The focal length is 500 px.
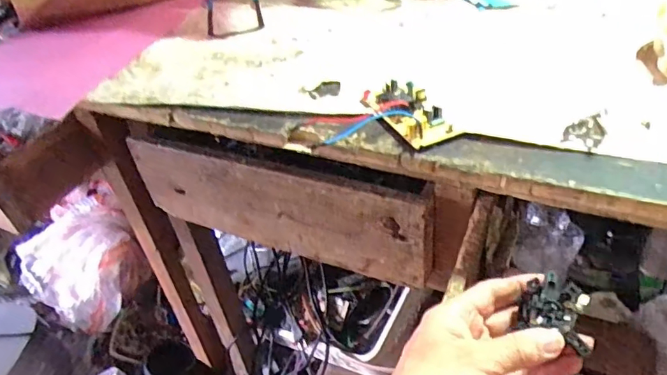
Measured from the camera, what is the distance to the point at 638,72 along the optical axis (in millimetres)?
481

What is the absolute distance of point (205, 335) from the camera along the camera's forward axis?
3.584 ft

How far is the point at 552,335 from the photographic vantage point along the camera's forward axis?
12.75 inches

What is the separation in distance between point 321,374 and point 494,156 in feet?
2.00

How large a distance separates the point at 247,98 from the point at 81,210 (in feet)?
3.11

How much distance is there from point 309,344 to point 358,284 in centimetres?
13.9

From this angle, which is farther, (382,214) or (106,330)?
(106,330)

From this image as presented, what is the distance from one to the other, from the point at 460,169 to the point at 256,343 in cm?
72.2

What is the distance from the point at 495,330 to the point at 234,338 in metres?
0.72

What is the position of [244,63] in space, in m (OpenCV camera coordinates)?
(-0.107, -0.149, 0.601)

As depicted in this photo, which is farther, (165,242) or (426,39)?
(165,242)

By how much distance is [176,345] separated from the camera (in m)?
1.13

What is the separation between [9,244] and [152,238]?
55.8 cm

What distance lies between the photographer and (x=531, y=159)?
40.7 centimetres

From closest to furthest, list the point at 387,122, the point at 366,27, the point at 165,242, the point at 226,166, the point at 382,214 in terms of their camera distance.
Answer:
the point at 387,122, the point at 382,214, the point at 226,166, the point at 366,27, the point at 165,242

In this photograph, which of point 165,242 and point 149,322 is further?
point 149,322

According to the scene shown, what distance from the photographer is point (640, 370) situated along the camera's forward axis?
421 mm

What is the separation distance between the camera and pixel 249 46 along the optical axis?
637mm

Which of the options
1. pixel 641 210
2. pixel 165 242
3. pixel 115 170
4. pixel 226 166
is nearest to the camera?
pixel 641 210

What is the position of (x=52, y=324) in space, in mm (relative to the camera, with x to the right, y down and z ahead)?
(-669, 326, 1193)

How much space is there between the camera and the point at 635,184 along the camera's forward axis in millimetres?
374

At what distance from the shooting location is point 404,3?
68.9cm

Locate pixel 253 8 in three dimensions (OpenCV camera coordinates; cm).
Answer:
(-11.8, -26.3, 73.5)
